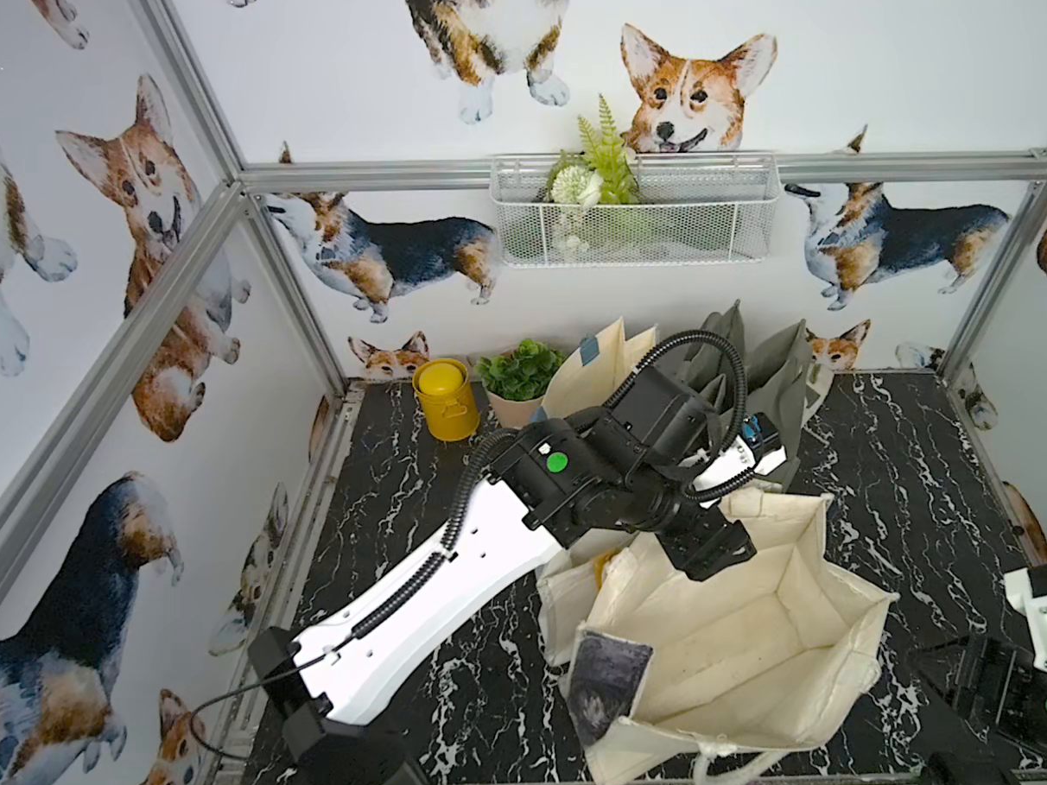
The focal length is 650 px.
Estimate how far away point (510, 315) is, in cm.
116.7
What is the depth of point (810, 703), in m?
0.649
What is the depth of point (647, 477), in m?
0.525
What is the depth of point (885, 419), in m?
1.183
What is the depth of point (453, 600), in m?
0.428
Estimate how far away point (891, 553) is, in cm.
99.8
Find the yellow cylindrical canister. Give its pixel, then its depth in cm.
(449, 406), 108.1 cm
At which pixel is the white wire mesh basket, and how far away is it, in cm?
(623, 216), 86.8 cm
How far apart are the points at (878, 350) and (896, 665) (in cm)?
61.8
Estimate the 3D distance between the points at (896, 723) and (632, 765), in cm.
34.7
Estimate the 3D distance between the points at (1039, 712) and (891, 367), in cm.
90.6
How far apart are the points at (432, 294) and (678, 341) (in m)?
0.746
